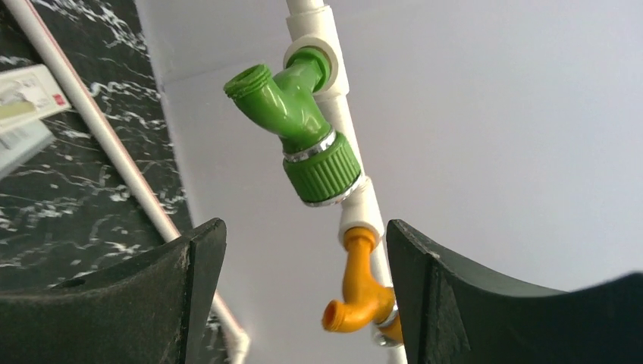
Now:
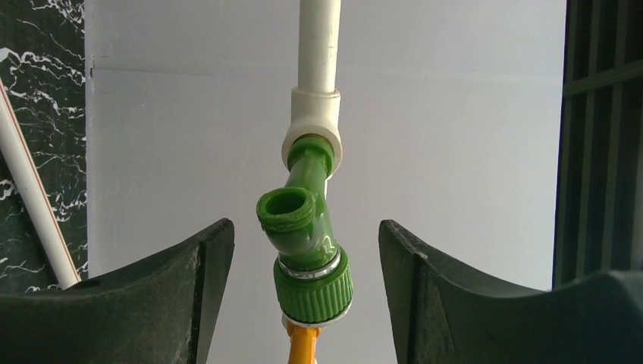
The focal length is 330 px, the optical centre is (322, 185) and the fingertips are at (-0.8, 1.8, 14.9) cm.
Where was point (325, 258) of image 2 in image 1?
[317, 137]
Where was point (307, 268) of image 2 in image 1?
[302, 147]
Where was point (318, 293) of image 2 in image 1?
[317, 168]
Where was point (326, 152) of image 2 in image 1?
[317, 58]
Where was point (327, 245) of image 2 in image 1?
[313, 126]
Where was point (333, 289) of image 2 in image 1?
[331, 165]
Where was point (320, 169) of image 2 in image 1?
[309, 71]
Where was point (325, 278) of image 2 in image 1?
[321, 154]
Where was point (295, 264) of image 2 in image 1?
[292, 146]
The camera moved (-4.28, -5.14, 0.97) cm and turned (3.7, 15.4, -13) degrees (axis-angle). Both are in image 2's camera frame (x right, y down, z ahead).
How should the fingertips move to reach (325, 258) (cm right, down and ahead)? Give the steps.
Match in image 1: (317, 137)
Lens distortion: small
Corrected for the turn = (317, 137) rotated by (-3.7, -15.4, 13) degrees = (236, 147)
Disparity in y = 147 − 258 = -111 px
Pixels from centre = 147 − 185 = -38 px
Depth = (focal length × move down − pixels from centre × move ahead) ÷ disparity = (330 × (-5.14) − (-38) × 0.97) ÷ (-111) = (-1696.2 − (-36.86)) ÷ (-111) = -1659.34 ÷ (-111) = 14.9 cm
Right of the camera = (x − centre x) × depth ÷ focal length = (325 − 322) × 14.9 ÷ 330 = 0.1 cm
Down from the camera = (y − centre y) × depth ÷ focal length = (258 − 185) × 14.9 ÷ 330 = 3.3 cm
Offset = (right, down, depth) − fingertips = (0.1, 3.3, 14.9) − (-0.8, 1.8, 14.9) = (0.9, 1.5, 0.0) cm
Between the fingers? maybe
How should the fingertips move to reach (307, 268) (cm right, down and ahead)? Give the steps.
Match in image 1: (302, 147)
Lens distortion: small
Corrected for the turn = (302, 147) rotated by (-3.7, -15.4, 13) degrees = (218, 153)
Disparity in y = 153 − 268 = -115 px
Pixels from centre = 153 − 185 = -32 px
Depth = (focal length × move down − pixels from centre × move ahead) ÷ disparity = (330 × (-5.14) − (-32) × 0.97) ÷ (-115) = (-1696.2 − (-31.04)) ÷ (-115) = -1665.16 ÷ (-115) = 14.5 cm
Right of the camera = (x − centre x) × depth ÷ focal length = (307 − 322) × 14.5 ÷ 330 = -0.7 cm
Down from the camera = (y − centre y) × depth ÷ focal length = (268 − 185) × 14.5 ÷ 330 = 3.6 cm
Offset = (right, down, depth) − fingertips = (-0.7, 3.6, 14.5) − (-0.8, 1.8, 14.9) = (0.1, 1.8, -0.4) cm
Between the fingers? yes
